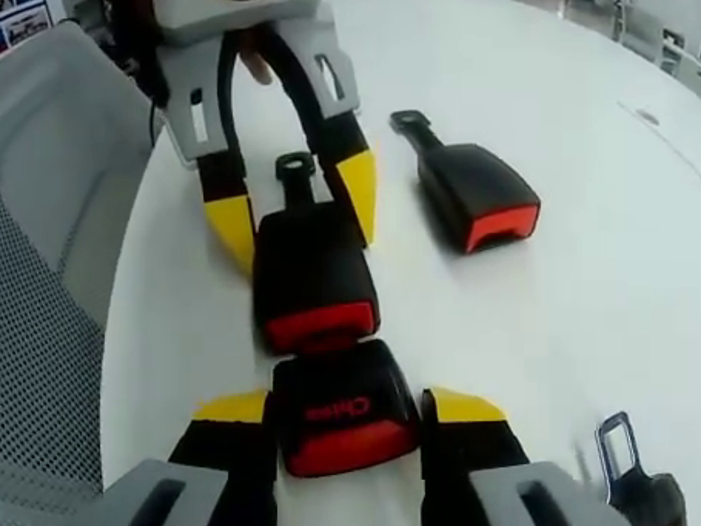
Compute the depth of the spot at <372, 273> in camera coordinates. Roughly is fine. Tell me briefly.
The spot at <372, 273> lies at roughly 0.17 m from the camera.

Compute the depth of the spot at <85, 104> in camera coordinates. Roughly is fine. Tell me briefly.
The spot at <85, 104> lies at roughly 0.22 m from the camera.

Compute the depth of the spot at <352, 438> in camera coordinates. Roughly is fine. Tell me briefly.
The spot at <352, 438> lies at roughly 0.10 m from the camera.

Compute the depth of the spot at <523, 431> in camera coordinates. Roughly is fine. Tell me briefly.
The spot at <523, 431> lies at roughly 0.11 m from the camera.

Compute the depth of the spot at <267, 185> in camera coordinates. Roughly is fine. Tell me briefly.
The spot at <267, 185> lies at roughly 0.22 m from the camera.

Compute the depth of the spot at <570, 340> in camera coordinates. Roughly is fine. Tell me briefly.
The spot at <570, 340> lies at roughly 0.13 m from the camera.

